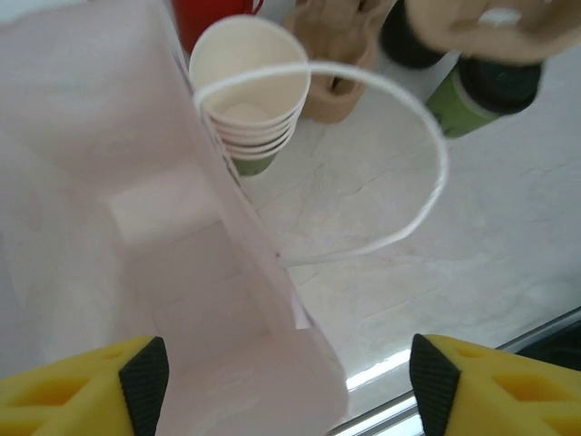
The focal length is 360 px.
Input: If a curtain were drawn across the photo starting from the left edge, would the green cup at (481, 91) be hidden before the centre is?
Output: no
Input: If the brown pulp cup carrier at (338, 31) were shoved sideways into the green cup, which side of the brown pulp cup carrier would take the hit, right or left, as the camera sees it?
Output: right
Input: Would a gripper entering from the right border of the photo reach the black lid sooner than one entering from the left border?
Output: yes
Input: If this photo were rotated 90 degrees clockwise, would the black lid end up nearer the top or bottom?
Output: bottom
